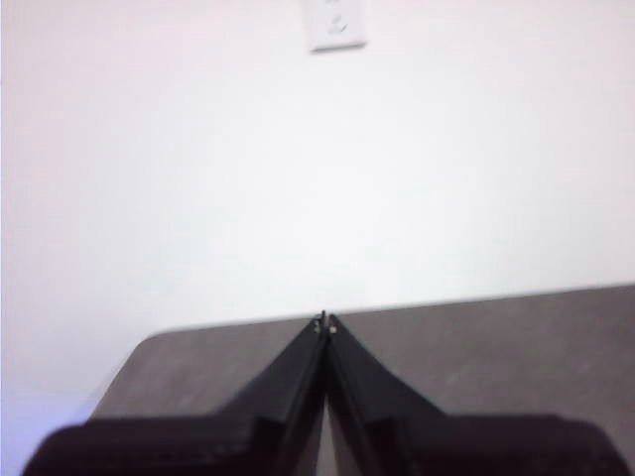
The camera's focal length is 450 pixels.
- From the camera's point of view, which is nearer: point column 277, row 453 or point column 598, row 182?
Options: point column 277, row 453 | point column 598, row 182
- point column 277, row 453
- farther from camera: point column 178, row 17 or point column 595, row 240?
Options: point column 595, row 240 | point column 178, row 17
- point column 595, row 240
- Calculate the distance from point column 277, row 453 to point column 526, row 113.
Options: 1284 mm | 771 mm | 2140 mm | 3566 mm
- 771 mm
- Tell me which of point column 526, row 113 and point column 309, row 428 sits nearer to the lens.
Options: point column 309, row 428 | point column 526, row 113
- point column 309, row 428
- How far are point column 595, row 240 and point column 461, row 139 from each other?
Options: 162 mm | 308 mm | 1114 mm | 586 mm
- 308 mm
